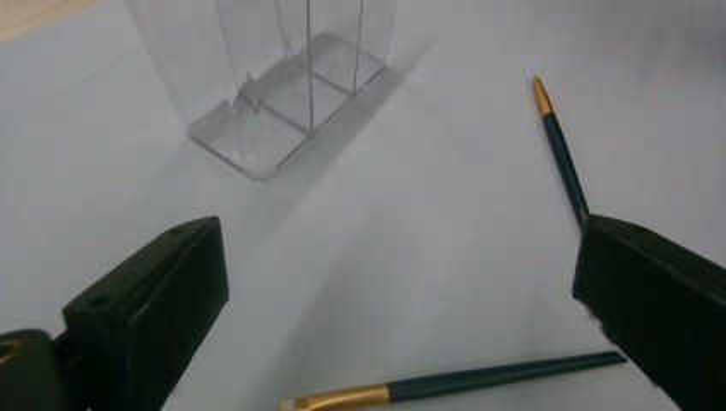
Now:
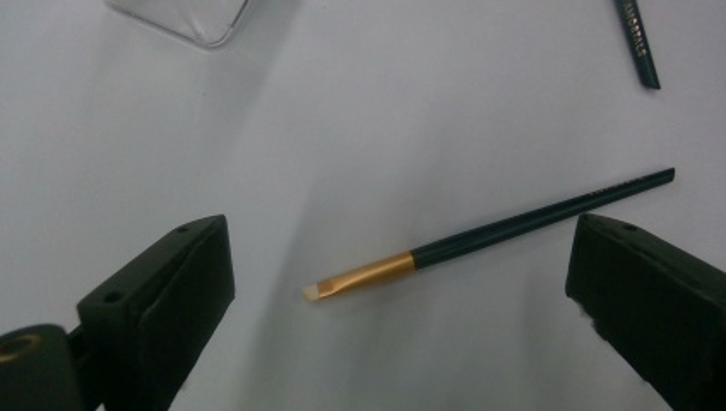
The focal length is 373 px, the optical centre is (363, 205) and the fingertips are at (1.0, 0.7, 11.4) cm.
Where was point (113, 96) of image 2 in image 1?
[164, 199]
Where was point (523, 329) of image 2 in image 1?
out of view
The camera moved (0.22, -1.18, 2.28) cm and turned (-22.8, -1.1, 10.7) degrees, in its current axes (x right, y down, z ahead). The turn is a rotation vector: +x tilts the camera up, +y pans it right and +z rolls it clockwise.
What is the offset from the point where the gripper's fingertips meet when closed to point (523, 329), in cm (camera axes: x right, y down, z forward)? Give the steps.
Match in image 1: out of view, so can't triangulate
Depth: about 13.5 cm
Right of the camera = (x - centre x) * depth / focal length = (523 - 363) * 13.5 / 373 = 5.8 cm
Down from the camera = (y - centre y) * depth / focal length = (329 - 205) * 13.5 / 373 = 4.5 cm
From the fingertips = (right, down, depth) - fingertips = (5.8, 4.5, 13.5) - (1.0, 0.7, 11.4) = (4.8, 3.8, 2.1) cm
Would closing now pinch that exact spot? no
